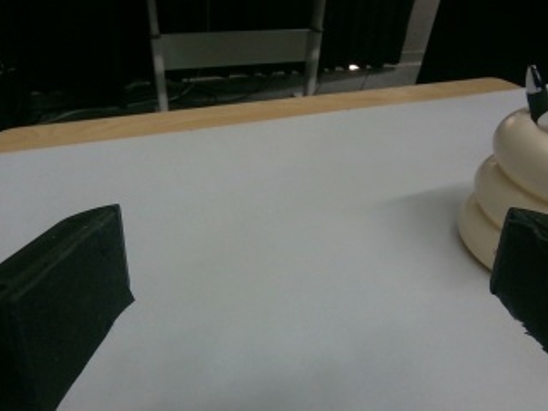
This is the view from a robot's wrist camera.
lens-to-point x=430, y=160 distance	15.0 inches
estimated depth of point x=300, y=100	21.1 inches
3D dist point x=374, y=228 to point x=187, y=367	6.7 inches
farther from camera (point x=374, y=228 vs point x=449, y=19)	Point x=449, y=19
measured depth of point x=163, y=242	10.3 inches
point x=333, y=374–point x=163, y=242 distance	5.6 inches
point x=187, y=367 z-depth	7.5 inches
